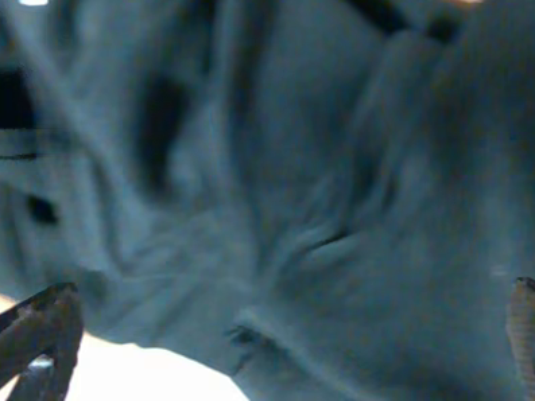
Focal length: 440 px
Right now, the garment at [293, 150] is 64 millimetres from the gripper tips.
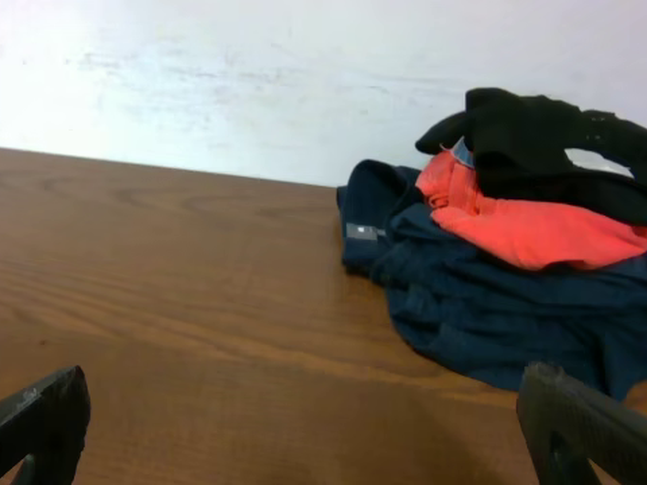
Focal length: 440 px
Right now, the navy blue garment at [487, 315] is 290 millimetres from the gripper tips.
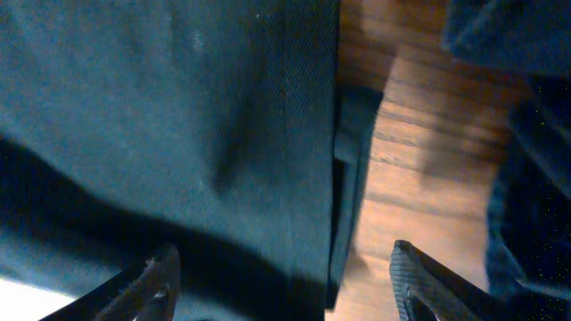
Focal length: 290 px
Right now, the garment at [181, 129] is 63 millimetres from the gripper tips.
